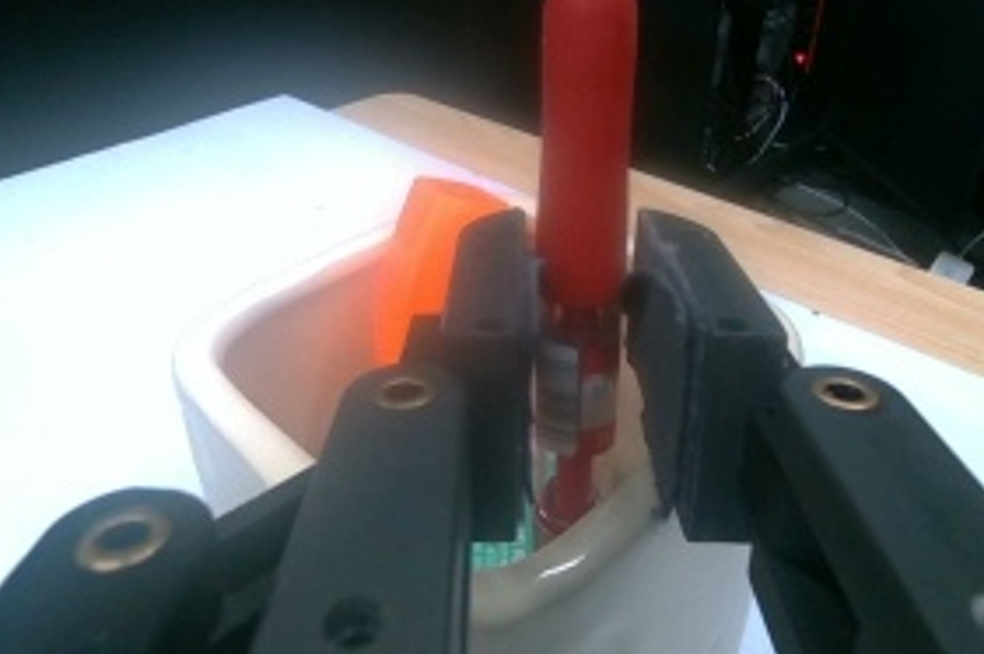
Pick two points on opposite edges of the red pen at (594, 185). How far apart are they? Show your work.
Actual size ≈ 1.0 cm
Endpoints: (541, 184), (625, 187)
Size in pixels = √((625 - 541)² + (187 - 184)²) = 84 px
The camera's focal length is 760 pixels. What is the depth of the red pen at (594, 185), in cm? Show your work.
Depth = focal length · actual size / size in pixels = 760 · 1.0 / 84 = 9.0 cm
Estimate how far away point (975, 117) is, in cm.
138.8
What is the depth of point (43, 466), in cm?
24.1
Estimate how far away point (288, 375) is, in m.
0.138
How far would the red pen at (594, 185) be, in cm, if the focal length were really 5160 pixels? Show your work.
Depth = focal length · actual size / size in pixels = 5160 · 1.0 / 84 = 61.4 cm
